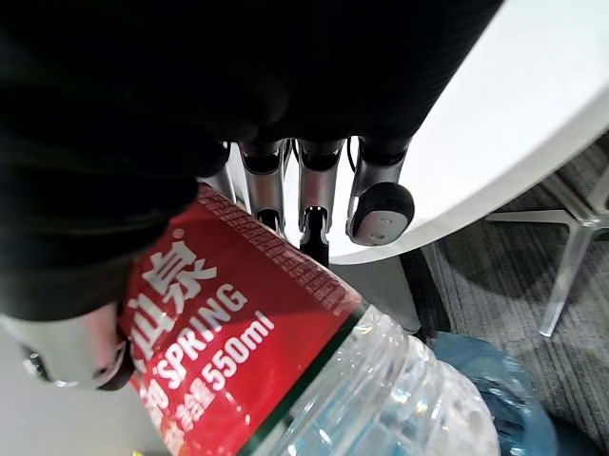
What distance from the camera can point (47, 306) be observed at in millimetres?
57

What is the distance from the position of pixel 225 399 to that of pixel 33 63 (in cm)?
6.6

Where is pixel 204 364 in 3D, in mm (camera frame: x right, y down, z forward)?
(-21, 29, 65)

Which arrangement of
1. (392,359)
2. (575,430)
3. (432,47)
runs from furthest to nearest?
(575,430) → (392,359) → (432,47)

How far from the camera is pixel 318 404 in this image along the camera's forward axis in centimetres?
6.2

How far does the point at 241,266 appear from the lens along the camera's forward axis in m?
0.076

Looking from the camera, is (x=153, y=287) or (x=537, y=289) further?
(x=537, y=289)

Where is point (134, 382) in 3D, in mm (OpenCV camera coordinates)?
(-43, 39, 77)

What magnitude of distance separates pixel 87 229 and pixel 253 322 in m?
0.038

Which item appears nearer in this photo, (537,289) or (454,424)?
(454,424)

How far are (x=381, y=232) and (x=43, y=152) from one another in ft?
0.338

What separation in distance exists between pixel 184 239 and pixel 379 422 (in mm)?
66

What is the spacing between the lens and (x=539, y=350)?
54.8cm

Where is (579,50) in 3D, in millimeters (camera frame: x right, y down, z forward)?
(120, -79, 116)

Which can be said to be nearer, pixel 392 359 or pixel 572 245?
pixel 392 359

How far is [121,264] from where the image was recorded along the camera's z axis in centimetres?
6.0

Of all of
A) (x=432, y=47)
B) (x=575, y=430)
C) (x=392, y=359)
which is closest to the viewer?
(x=432, y=47)

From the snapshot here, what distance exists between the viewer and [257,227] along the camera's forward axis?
0.292 feet

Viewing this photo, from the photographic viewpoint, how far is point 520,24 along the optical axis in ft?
0.425

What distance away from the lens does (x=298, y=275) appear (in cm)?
7.7

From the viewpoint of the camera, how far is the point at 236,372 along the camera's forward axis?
0.064 meters

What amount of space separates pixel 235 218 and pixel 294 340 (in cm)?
4.2

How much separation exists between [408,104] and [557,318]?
686mm
